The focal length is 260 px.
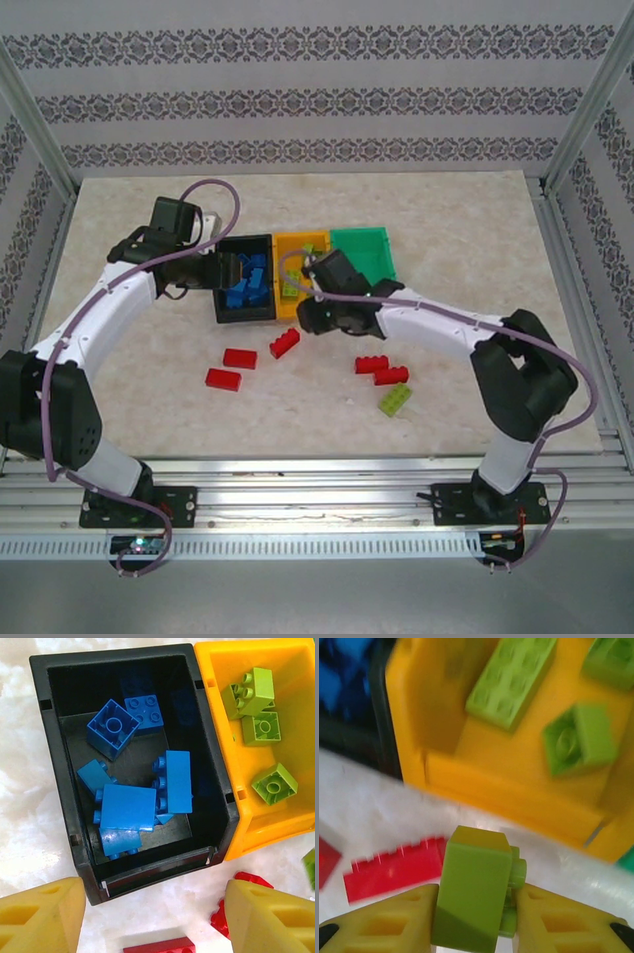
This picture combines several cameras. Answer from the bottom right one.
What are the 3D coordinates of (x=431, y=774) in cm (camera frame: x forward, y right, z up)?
(14.1, -2.5, 1.1)

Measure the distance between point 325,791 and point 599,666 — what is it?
0.686 feet

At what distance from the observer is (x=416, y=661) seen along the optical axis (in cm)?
11.0

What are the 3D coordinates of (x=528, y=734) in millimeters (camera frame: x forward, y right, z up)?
(171, 34, 40)

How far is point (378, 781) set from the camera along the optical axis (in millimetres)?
193

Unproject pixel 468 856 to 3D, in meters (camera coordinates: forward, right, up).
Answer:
(0.074, -0.002, -0.017)

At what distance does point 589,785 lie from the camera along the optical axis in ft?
0.53

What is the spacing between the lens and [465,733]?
0.587 ft

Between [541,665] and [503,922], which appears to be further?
[541,665]

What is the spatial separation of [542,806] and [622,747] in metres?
0.07

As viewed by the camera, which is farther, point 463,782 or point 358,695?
point 358,695

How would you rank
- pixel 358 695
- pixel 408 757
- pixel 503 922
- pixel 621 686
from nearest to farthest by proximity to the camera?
1. pixel 503 922
2. pixel 408 757
3. pixel 621 686
4. pixel 358 695

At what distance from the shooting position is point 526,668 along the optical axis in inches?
6.13

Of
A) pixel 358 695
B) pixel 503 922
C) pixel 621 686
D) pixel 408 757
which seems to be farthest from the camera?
pixel 358 695

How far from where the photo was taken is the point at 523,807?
13.0cm

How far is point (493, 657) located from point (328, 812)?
16.3cm

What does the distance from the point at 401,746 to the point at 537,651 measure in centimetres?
9.9

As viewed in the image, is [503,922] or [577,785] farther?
[577,785]

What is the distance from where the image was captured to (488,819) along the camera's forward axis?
173 mm

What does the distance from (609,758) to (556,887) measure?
0.268 ft

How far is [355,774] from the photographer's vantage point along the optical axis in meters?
0.20

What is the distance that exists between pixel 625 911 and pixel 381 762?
6.52 inches

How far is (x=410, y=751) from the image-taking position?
13.2cm
